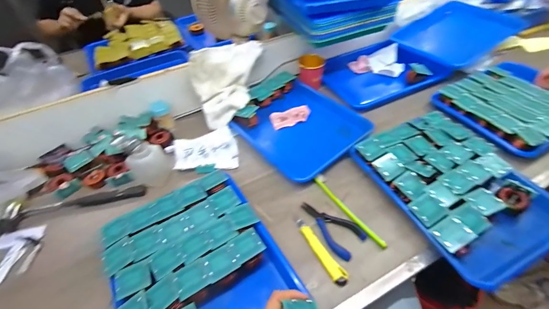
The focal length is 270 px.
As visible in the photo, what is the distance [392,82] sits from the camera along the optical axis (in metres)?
0.818

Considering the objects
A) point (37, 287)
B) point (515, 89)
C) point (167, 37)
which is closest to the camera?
point (37, 287)

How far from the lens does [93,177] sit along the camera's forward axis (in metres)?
0.597

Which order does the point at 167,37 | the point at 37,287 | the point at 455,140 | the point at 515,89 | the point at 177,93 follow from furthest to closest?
the point at 167,37, the point at 177,93, the point at 515,89, the point at 455,140, the point at 37,287

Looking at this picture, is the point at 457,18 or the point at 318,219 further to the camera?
the point at 457,18

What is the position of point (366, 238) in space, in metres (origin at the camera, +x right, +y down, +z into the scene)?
(0.161, 0.146, 0.472)

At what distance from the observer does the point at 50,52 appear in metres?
0.710

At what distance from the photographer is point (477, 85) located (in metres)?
0.693

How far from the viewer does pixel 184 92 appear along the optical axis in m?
0.875

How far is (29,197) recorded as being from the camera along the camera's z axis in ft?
1.910

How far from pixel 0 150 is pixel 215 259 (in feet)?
1.897

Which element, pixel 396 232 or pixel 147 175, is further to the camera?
pixel 147 175

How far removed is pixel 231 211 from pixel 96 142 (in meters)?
0.390

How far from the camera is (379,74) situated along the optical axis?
84.0 centimetres

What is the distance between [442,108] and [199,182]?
0.617m

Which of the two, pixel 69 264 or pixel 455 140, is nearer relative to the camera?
pixel 69 264

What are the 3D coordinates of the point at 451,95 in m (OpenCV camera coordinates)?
(0.439, -0.145, 0.670)

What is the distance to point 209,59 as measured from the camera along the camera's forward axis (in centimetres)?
65.3

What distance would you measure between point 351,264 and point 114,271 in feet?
1.236

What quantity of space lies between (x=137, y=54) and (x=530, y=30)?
4.775 ft

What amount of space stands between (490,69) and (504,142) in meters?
0.271

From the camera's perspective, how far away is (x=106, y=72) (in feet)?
2.932

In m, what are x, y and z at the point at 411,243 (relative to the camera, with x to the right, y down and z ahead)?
(0.236, 0.153, 0.467)
